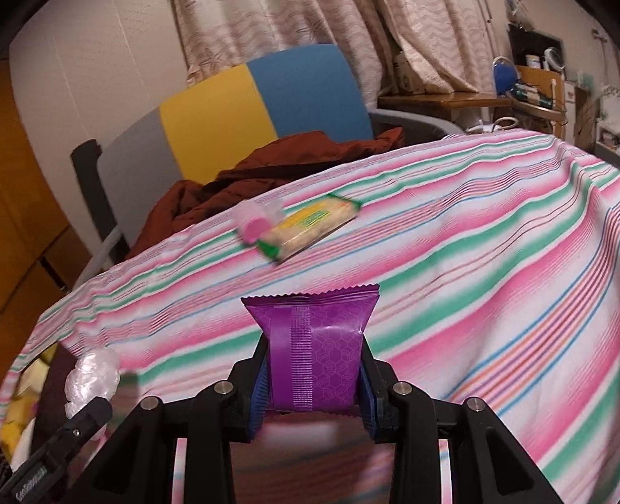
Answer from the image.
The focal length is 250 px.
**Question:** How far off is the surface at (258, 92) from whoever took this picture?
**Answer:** 77.5 cm

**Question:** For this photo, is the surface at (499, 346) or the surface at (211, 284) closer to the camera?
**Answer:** The surface at (499, 346)

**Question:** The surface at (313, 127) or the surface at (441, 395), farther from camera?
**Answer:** The surface at (313, 127)

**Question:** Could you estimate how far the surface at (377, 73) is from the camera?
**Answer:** 93.0 cm

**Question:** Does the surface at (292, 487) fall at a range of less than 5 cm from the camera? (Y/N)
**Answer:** N

